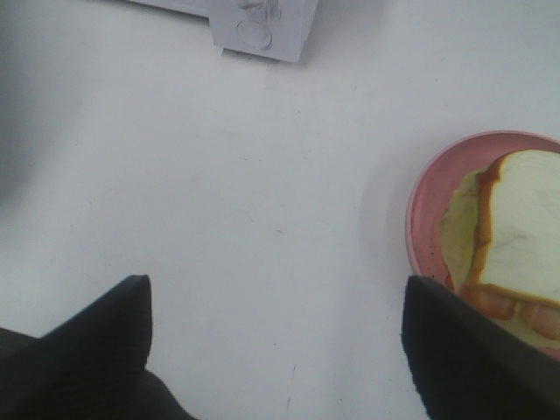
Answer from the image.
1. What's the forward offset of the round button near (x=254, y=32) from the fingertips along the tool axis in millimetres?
The round button near (x=254, y=32): 358 millimeters.
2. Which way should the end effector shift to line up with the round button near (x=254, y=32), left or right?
The round button near (x=254, y=32)? left.
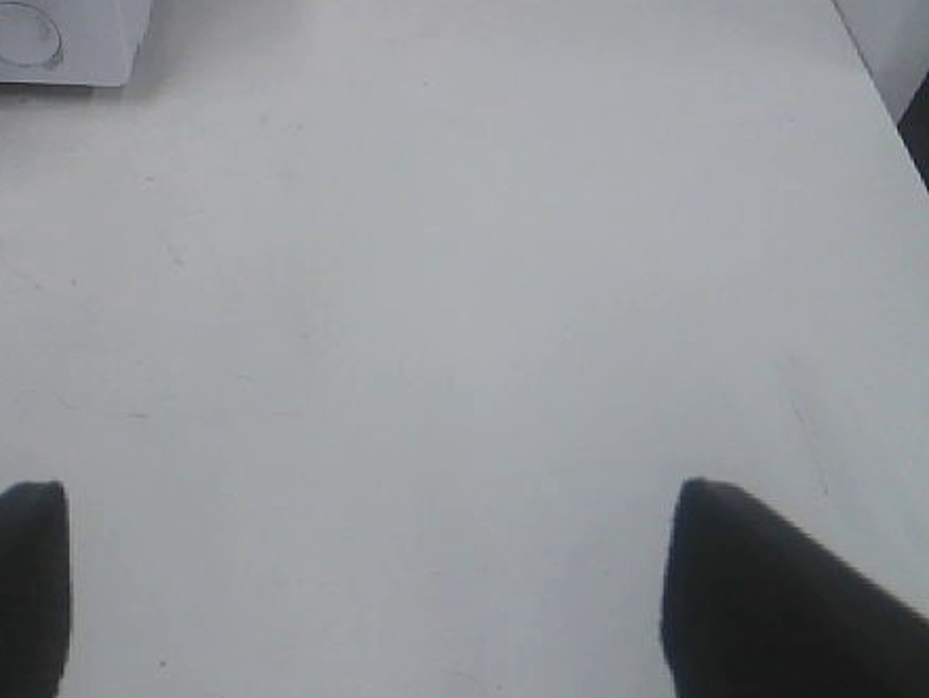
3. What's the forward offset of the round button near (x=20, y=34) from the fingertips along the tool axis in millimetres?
The round button near (x=20, y=34): 399 millimeters.
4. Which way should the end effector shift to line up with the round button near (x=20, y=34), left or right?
The round button near (x=20, y=34)? left.
